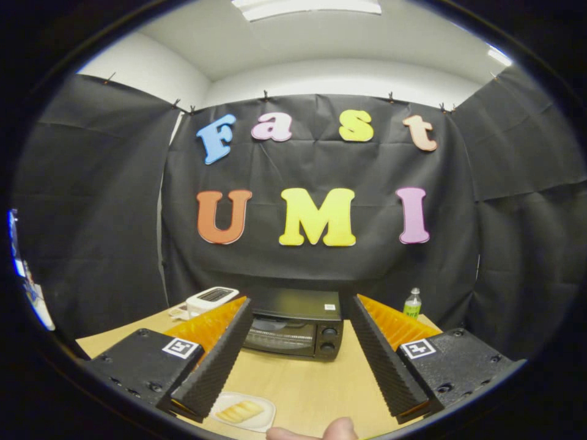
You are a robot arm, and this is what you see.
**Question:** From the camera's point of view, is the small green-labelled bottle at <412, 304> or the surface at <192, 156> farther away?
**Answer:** The surface at <192, 156>.

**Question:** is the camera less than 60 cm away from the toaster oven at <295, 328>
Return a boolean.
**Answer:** True

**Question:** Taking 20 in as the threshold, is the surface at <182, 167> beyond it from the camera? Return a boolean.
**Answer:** True

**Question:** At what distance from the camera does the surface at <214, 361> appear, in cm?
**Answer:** About 6.3 cm.

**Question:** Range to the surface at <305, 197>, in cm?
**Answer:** About 94.7 cm.

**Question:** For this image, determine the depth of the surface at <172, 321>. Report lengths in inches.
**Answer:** About 23.5 in.

